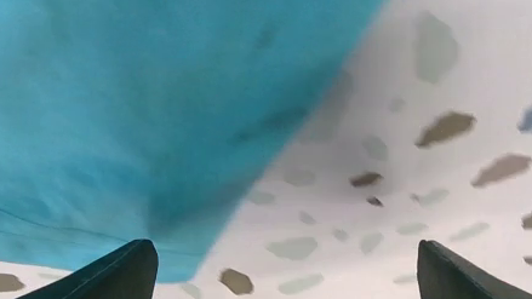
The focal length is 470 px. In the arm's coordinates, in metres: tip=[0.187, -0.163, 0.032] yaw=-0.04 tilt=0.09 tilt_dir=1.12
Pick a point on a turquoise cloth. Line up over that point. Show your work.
Turquoise cloth: pixel (129, 36)
Going straight down, the gripper lands at: (284, 194)
Gap right in the image ≈ -0.037 m
Gap up in the image ≈ 0.062 m
Image right, in the arm's axes = (cos(yaw), sin(yaw)) = (cos(-0.04), sin(-0.04)) = (0.999, -0.040)
Image up, in the arm's axes = (-sin(yaw), cos(yaw)) = (0.040, 0.999)
Move = gap right · image right + gap up · image up = -0.037 · (0.999, -0.040) + 0.062 · (0.040, 0.999) = (-0.034, 0.063) m
Goal = tip + move = (0.187, -0.163) + (-0.034, 0.063) = (0.153, -0.100) m
Distance to move = √((-0.034)² + 0.063²) = 0.072 m
Lined up to begin with (within 0.02 m)? 0.072 ≥ 0.02, so no
